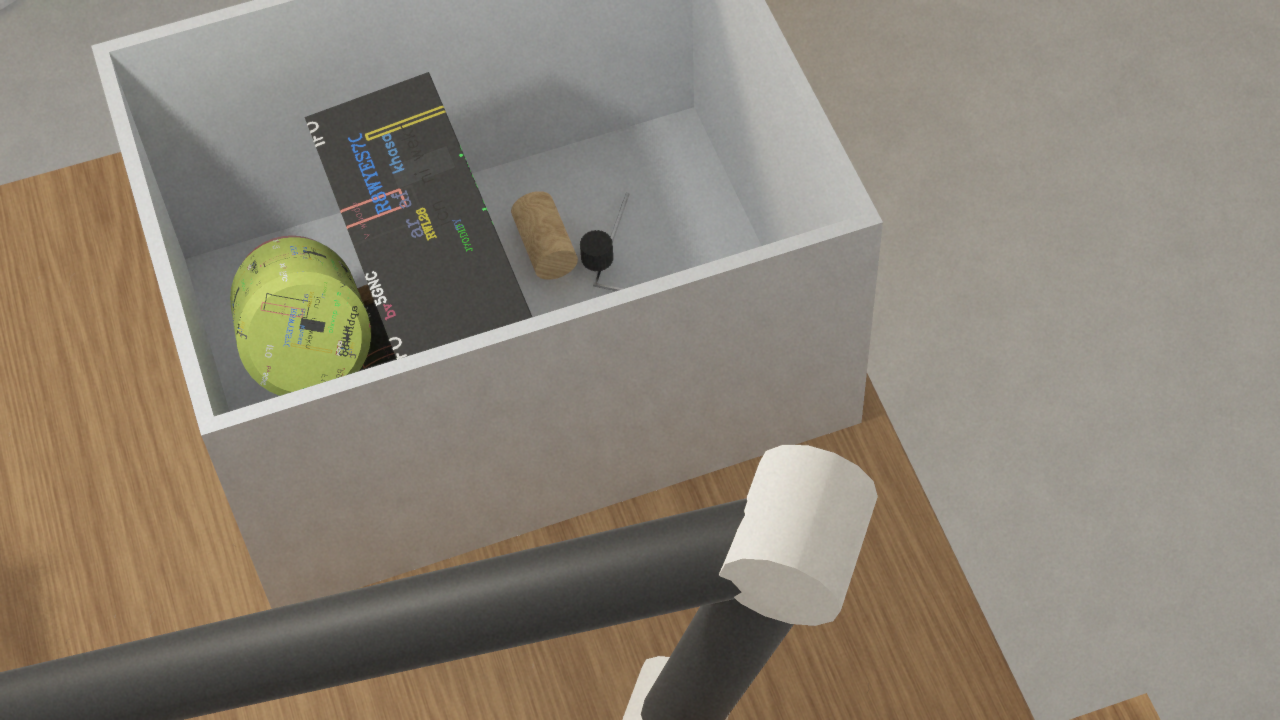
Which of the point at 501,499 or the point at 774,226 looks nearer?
the point at 501,499

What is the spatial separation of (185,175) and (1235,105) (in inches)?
55.58

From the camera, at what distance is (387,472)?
1222 millimetres

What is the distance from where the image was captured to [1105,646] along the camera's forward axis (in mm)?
2025

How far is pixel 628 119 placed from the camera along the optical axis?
1.509 meters

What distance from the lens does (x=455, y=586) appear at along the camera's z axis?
948mm

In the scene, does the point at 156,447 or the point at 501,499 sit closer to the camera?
the point at 501,499

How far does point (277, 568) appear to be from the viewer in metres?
1.267

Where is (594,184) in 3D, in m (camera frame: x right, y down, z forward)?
(-0.032, -0.125, 1.487)

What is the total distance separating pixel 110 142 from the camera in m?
2.414

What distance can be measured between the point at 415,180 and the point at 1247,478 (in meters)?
1.174

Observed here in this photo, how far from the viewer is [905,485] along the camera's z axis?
4.422ft

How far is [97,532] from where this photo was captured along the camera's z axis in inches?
53.09

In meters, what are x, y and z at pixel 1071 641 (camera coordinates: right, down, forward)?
(0.420, 0.274, 2.029)

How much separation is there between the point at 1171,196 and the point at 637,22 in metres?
1.074

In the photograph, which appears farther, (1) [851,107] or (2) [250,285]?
(1) [851,107]

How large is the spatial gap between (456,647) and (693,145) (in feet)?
2.083
